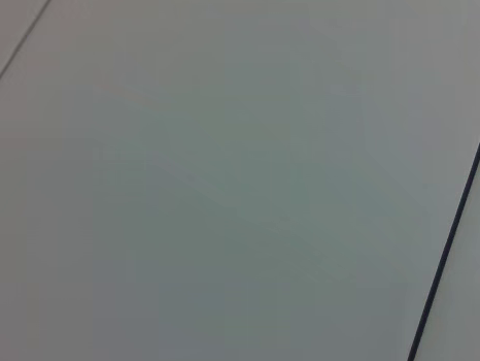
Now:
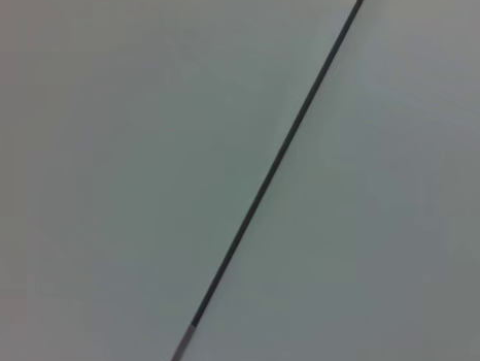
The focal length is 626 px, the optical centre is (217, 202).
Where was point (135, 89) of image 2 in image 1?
[267, 307]
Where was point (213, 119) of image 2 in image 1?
[342, 328]
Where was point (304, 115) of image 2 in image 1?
[428, 316]
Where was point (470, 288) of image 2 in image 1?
out of view
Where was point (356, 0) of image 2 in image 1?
[460, 205]
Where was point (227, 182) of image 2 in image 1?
out of view
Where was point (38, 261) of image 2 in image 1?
out of view
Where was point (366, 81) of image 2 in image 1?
out of view
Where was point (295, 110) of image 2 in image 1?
[418, 313]
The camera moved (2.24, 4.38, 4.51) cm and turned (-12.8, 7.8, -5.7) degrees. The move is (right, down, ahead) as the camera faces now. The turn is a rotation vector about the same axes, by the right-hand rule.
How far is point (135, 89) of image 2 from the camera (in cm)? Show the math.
Match in image 1: (267, 307)
Lens distortion: small
With the camera's turn undone = (267, 307) rotated by (12.8, -7.8, 5.7) degrees = (178, 166)
Disparity in y = 166 − 89 = 77 px
Pixels from centre = 166 − 202 = -36 px
Depth = (focal length × move down − pixels from centre × move ahead) ÷ disparity = (626 × 4.38 − (-36) × 4.51) ÷ 77 = (2741.88 − (-162.36)) ÷ 77 = 2904.24 ÷ 77 = 37.7 cm
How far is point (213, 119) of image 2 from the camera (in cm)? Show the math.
Match in image 1: (342, 328)
Lens distortion: small
With the camera's turn undone = (342, 328) rotated by (12.8, -7.8, 5.7) degrees = (248, 193)
Disparity in y = 193 − 119 = 74 px
Pixels from centre = 193 − 202 = -9 px
Depth = (focal length × move down − pixels from centre × move ahead) ÷ disparity = (626 × 4.38 − (-9) × 4.51) ÷ 74 = (2741.88 − (-40.59)) ÷ 74 = 2782.47 ÷ 74 = 37.6 cm
